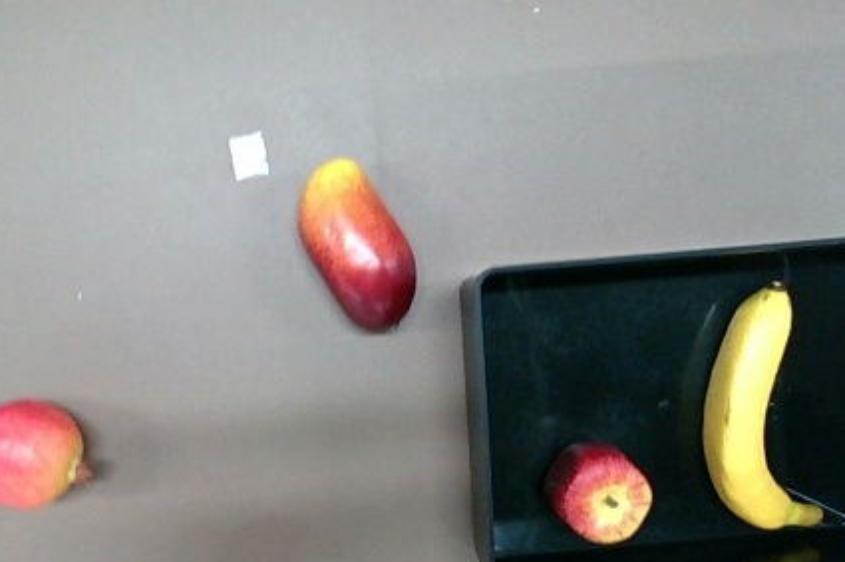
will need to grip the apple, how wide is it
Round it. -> 7 cm
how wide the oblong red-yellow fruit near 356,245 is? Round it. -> 6 cm
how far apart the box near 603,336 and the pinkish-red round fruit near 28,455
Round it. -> 43 cm
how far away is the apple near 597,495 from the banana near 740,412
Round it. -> 13 cm
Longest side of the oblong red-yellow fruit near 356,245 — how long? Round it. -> 12 cm
